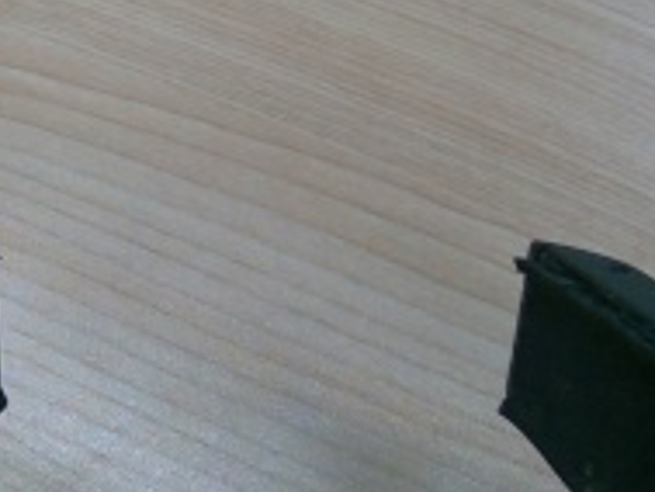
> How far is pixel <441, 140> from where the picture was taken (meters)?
0.178 meters
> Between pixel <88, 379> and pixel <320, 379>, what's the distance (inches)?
1.7 inches
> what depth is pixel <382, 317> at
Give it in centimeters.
15.2 centimeters
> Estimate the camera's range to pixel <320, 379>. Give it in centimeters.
14.3 centimeters
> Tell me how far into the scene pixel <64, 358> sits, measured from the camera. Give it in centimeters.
13.6 centimeters
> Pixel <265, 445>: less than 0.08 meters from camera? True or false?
false
